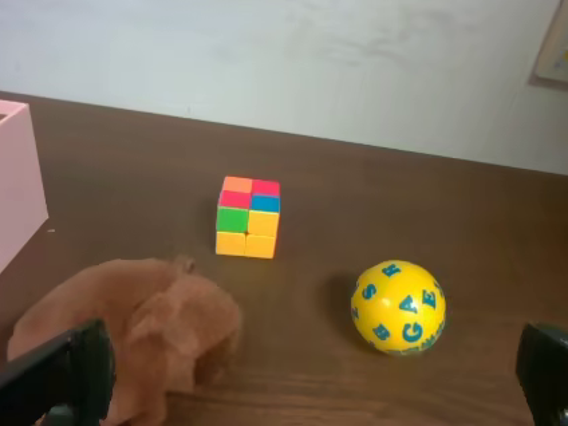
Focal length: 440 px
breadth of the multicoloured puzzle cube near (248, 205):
0.049 m
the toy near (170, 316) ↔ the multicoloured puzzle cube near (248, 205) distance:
0.136 m
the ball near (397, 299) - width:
0.062 m
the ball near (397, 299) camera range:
0.278 m
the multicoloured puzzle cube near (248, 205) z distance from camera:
0.351 m
